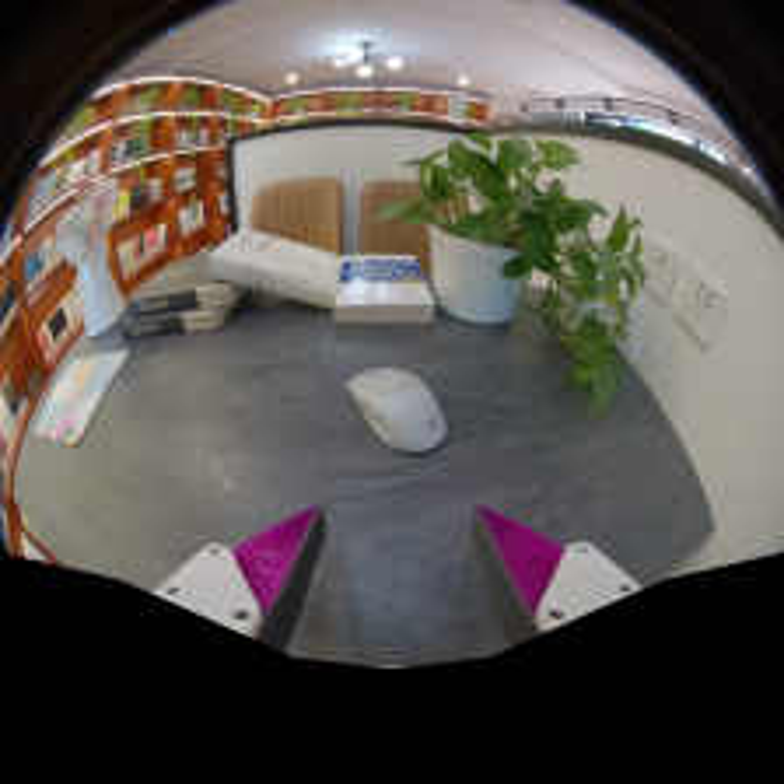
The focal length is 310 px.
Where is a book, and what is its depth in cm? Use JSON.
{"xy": [372, 288], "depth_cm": 43.9}
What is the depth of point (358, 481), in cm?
24.7
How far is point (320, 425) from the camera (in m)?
0.29
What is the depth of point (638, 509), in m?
0.22
